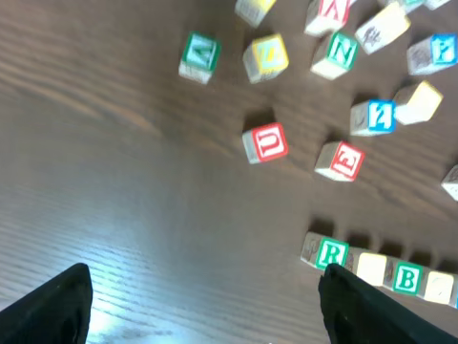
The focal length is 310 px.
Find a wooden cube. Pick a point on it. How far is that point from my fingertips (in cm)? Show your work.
Where the fingertips would meet: pixel (200, 282), depth ≈ 9.5 cm
Wooden cube: pixel (265, 56), depth ≈ 28.6 cm
Forward = object depth − fingertip depth = 28.6 − 9.5 = 19.1 cm
Right of the fingertips ≈ 5.8 cm
Down from the fingertips ≈ -14.0 cm
Straight-line distance = √(forward² + right² + down²) = √(19.1² + 5.8² + (-14.0)²) = 24.4 cm
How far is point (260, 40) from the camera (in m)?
0.29
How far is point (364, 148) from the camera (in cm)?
33.6
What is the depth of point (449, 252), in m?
0.35
